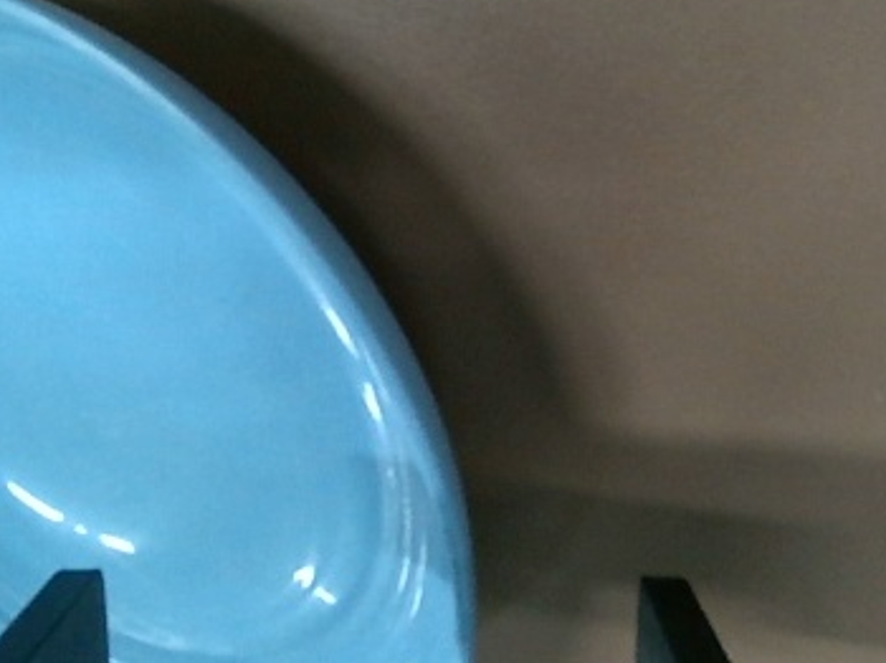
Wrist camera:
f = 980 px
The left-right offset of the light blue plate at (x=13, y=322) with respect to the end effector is 8 centimeters left.
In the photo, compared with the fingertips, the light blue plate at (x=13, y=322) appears higher.
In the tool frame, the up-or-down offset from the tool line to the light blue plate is 4 centimeters up.
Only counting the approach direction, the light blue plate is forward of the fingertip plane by 5 centimeters.
